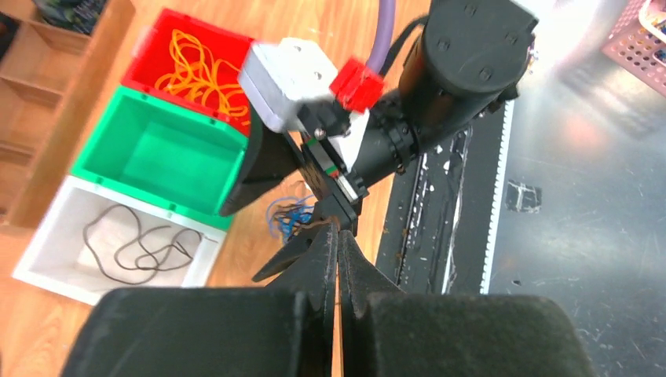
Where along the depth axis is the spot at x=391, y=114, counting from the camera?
About 23.9 cm.
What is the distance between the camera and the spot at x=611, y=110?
56.8 cm from the camera.
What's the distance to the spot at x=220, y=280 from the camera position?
Its depth is about 45.1 cm.
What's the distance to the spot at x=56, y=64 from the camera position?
It's 48.1 cm away.
